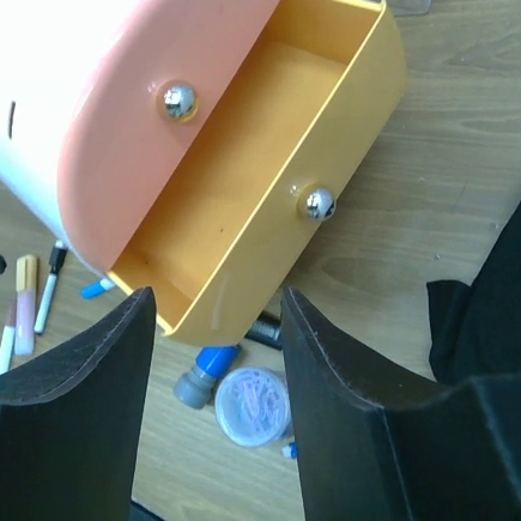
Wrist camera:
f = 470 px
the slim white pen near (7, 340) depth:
0.55 m.
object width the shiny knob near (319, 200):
0.02 m.
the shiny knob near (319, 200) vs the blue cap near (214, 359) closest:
The shiny knob.
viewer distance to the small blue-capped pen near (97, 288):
0.51 m.
